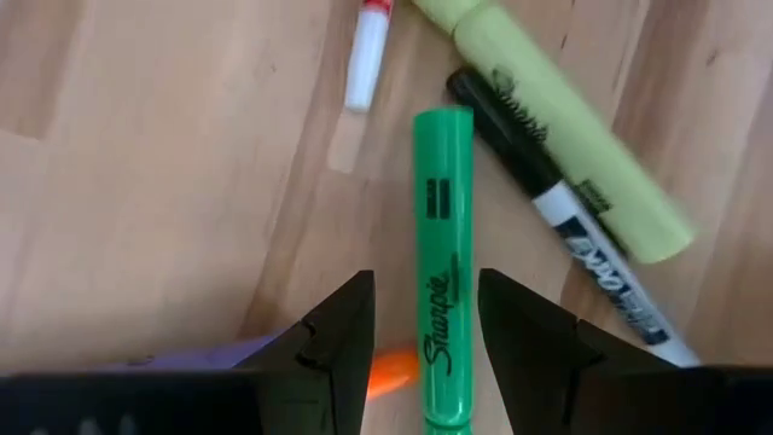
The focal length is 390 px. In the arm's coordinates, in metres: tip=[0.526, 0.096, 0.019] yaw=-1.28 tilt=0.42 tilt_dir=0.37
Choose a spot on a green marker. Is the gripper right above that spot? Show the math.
Green marker: pixel (442, 260)
Going straight down, the gripper lands at: (430, 282)
Error right in the picture: about 0.003 m
Error up in the picture: about 0.006 m
Picture right, in the arm's axes = (cos(yaw), sin(yaw)) = (cos(-1.28), sin(-1.28)) = (0.287, -0.958)
Picture up, in the arm's axes = (-sin(yaw), cos(yaw)) = (0.958, 0.287)
Move = error right * picture right + error up * picture up = 0.003 * (0.287, -0.958) + 0.006 * (0.958, 0.287) = (0.007, -0.001) m
Goal = tip + move = (0.526, 0.096) + (0.007, -0.001) = (0.533, 0.095) m
Length of the move = sqrt(0.007^2 + (-0.001)^2) = 0.007 m
Lined up (within 0.02 m)? 0.007 < 0.02, so yes
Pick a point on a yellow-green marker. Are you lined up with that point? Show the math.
Yellow-green marker: pixel (556, 134)
Going straight down, the gripper lands at: (430, 282)
Error right in the picture: about 0.037 m
Error up in the picture: about 0.044 m
Picture right, in the arm's axes = (cos(yaw), sin(yaw)) = (cos(-1.28), sin(-1.28)) = (0.287, -0.958)
Picture up, in the arm's axes = (-sin(yaw), cos(yaw)) = (0.958, 0.287)
Move = error right * picture right + error up * picture up = 0.037 * (0.287, -0.958) + 0.044 * (0.958, 0.287) = (0.053, -0.023) m
Goal = tip + move = (0.526, 0.096) + (0.053, -0.023) = (0.579, 0.073) m
Length of the move = sqrt(0.053^2 + (-0.023)^2) = 0.058 m
Lined up (within 0.02 m)? 0.058 >= 0.02, so no
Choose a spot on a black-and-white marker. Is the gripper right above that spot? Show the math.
Black-and-white marker: pixel (551, 199)
Going straight down, the gripper lands at: (430, 282)
Error right in the picture: about 0.037 m
Error up in the picture: about 0.025 m
Picture right, in the arm's axes = (cos(yaw), sin(yaw)) = (cos(-1.28), sin(-1.28)) = (0.287, -0.958)
Picture up, in the arm's axes = (-sin(yaw), cos(yaw)) = (0.958, 0.287)
Move = error right * picture right + error up * picture up = 0.037 * (0.287, -0.958) + 0.025 * (0.958, 0.287) = (0.035, -0.028) m
Goal = tip + move = (0.526, 0.096) + (0.035, -0.028) = (0.561, 0.068) m
Length of the move = sqrt(0.035^2 + (-0.028)^2) = 0.045 m
Lined up (within 0.02 m)? 0.045 >= 0.02, so no
